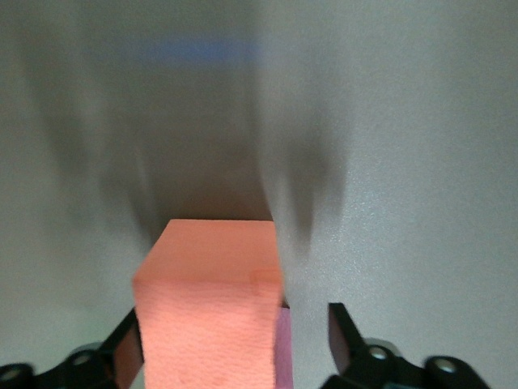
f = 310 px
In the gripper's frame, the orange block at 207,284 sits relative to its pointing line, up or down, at 1 in up.
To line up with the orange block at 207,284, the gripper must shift left.
